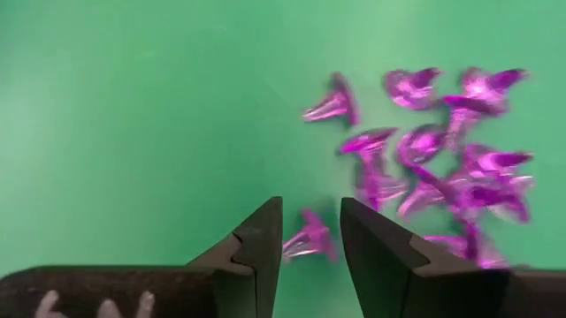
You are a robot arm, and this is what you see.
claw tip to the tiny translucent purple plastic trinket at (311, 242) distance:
0.02 m
